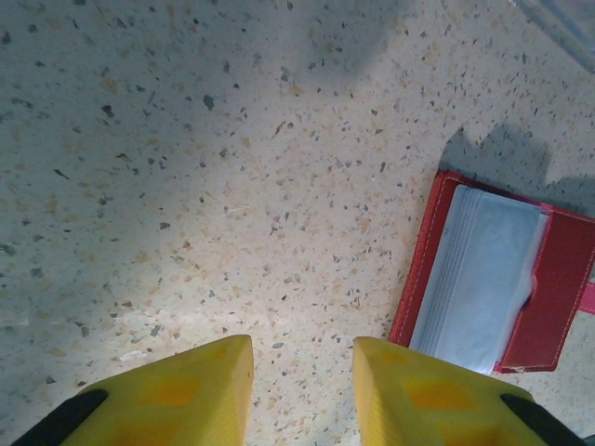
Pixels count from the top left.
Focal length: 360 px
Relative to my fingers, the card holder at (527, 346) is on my right.
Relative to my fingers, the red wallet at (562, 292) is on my right.
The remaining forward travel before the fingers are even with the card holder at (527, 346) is 10 cm.
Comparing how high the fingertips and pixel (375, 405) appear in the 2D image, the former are higher.
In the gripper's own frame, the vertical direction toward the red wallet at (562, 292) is down.
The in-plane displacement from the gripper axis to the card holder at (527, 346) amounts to 14 cm right and 10 cm down.
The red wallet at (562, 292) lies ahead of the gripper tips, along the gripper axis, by 12 cm.
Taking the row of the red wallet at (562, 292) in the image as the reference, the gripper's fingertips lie below it.
